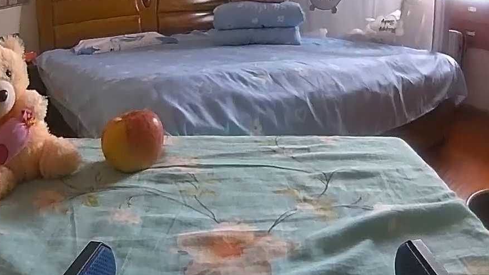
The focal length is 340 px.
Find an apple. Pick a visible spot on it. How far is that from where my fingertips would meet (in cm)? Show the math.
Where the fingertips would meet: pixel (255, 236), depth: about 13.1 cm
Apple: pixel (132, 141), depth: about 43.5 cm
Forward = object depth - fingertip depth = 43.5 - 13.1 = 30.4 cm
Right of the fingertips: about -16.3 cm
Down from the fingertips: about -4.2 cm
Distance = sqrt(forward^2 + right^2 + down^2) = sqrt(30.4^2 + (-16.3)^2 + (-4.2)^2) = 34.7 cm
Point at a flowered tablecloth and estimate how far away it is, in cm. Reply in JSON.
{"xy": [250, 210], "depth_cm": 37.2}
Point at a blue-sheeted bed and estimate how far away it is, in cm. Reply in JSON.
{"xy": [250, 82], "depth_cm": 77.7}
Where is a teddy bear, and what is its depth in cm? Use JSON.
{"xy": [0, 121], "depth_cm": 36.2}
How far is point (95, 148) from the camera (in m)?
0.54
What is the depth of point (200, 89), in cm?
70.2
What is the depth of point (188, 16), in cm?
267.5
